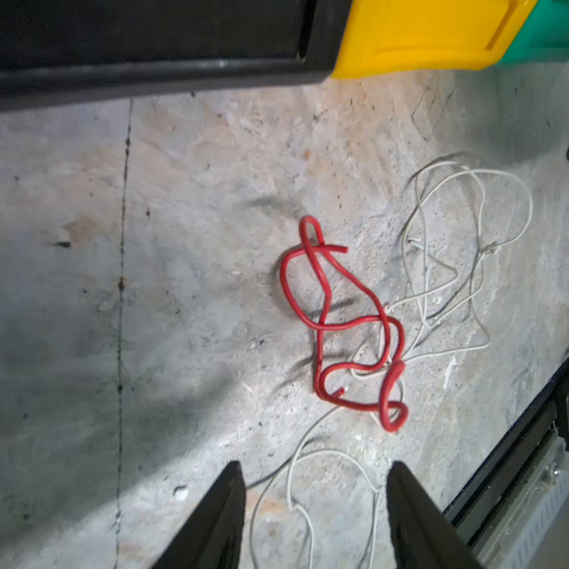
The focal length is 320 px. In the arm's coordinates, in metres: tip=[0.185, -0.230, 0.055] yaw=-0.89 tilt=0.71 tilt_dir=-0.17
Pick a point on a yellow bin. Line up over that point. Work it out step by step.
Yellow bin: pixel (402, 34)
Going straight down, the gripper lands at: (248, 419)
Error right in the image ≈ 0.048 m
Error up in the image ≈ 0.143 m
Image right, in the arm's axes = (cos(yaw), sin(yaw)) = (cos(-0.89), sin(-0.89)) = (0.629, -0.777)
Image up, in the arm's axes = (-sin(yaw), cos(yaw)) = (0.777, 0.629)
Move = error right × image right + error up × image up = 0.048 × (0.629, -0.777) + 0.143 × (0.777, 0.629) = (0.141, 0.053) m
Goal = tip + move = (0.185, -0.230) + (0.141, 0.053) = (0.326, -0.177) m
Distance to move = √(0.141² + 0.053²) = 0.151 m
Lined up before the move (within 0.02 m)? 0.151 ≥ 0.02, so no
